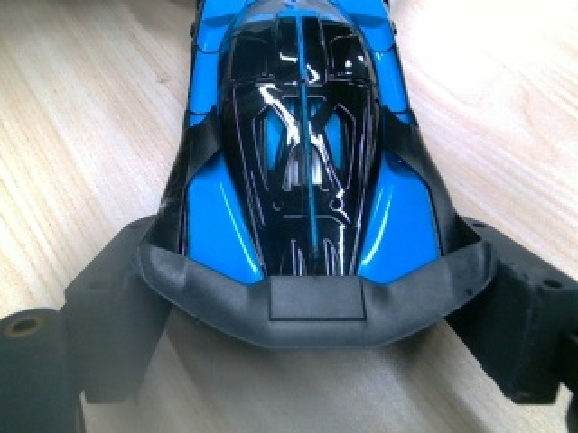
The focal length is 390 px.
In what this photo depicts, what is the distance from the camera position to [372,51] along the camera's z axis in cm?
10.6

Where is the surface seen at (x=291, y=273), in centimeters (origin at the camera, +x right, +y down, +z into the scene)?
(0.0, 1.0, 7.0)

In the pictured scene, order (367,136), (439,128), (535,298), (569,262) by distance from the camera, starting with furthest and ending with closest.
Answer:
(439,128) → (569,262) → (367,136) → (535,298)

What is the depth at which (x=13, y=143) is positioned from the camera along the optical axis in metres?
0.128

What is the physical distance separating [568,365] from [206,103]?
86 mm

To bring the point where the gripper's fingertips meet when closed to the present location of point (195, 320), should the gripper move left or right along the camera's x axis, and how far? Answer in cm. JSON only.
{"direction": "left", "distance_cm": 2.6}

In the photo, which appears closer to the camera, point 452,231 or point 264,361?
point 452,231

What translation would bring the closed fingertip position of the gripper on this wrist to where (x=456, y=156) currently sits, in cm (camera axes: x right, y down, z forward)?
(5.2, -2.6, 1.7)

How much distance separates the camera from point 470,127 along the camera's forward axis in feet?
0.448

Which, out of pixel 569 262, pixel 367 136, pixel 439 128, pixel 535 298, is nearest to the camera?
pixel 535 298

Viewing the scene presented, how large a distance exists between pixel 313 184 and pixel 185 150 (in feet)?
0.094

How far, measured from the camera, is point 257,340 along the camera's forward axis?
59mm

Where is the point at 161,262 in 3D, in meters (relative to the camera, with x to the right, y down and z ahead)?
(-0.021, 0.008, 0.064)

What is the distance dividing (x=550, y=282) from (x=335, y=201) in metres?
0.037

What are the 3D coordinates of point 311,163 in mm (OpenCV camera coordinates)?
(4, -11, 79)

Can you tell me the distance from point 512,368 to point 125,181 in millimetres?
110

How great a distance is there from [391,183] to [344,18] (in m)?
0.051

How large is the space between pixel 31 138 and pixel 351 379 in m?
0.127

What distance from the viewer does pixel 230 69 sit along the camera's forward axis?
3.52 inches

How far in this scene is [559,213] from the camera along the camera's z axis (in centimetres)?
12.0

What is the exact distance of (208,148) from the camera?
82mm

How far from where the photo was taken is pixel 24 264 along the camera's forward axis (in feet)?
0.348

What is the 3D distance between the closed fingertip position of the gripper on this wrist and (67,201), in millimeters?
72

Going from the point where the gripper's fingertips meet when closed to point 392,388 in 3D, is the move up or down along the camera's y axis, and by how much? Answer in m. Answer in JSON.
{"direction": "down", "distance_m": 0.034}

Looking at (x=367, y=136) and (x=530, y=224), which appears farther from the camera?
(x=530, y=224)

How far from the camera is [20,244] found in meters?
0.109

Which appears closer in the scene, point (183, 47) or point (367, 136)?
point (367, 136)
